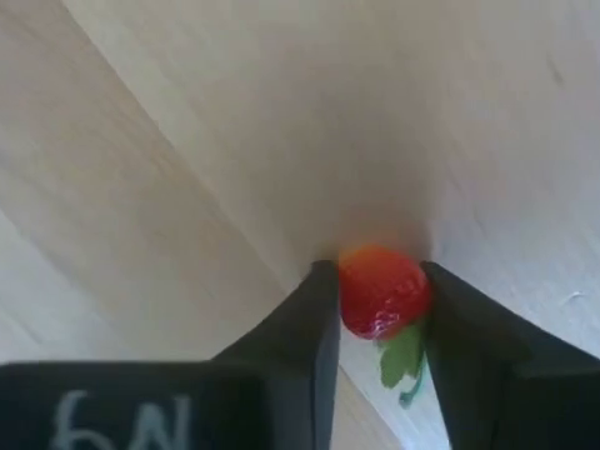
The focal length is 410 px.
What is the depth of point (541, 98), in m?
0.09
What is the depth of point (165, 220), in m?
0.10
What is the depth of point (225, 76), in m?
0.09
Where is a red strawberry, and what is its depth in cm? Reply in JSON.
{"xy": [384, 281], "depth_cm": 9.4}
